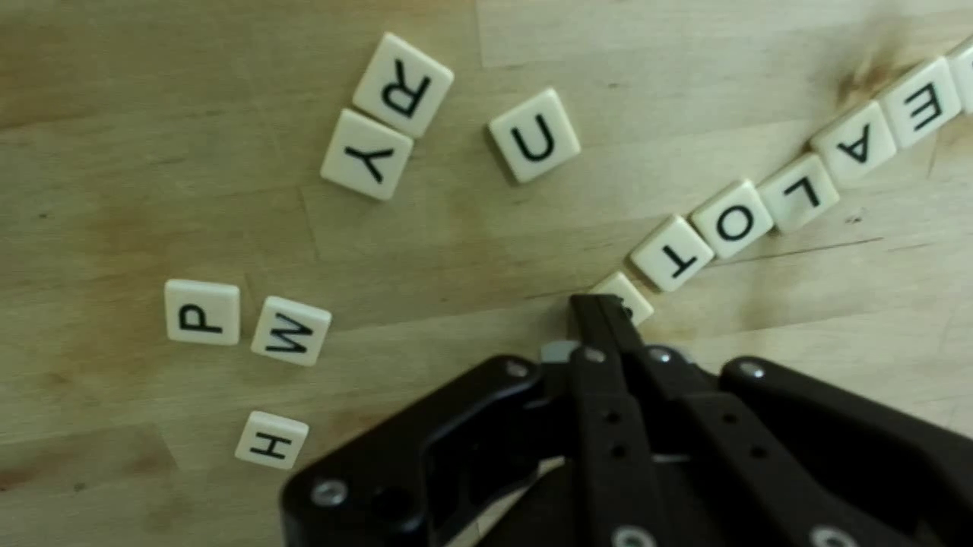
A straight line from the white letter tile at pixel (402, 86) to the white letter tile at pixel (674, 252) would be 9.1 centimeters long.
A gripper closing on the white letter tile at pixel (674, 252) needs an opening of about 1.9 centimeters.
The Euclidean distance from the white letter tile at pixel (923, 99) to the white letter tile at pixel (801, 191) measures 3.8 centimeters.
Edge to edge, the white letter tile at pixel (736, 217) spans 1.9 centimeters.
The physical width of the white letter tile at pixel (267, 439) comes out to 1.9 centimeters.
